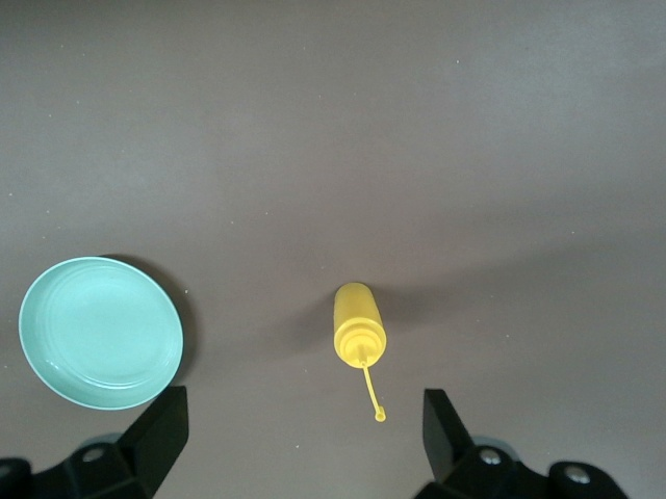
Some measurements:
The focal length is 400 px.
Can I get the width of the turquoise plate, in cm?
19.9cm.
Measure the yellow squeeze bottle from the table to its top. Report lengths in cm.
16.5cm.
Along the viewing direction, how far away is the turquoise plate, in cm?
50.7cm.
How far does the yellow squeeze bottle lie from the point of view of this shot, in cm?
35.6cm.
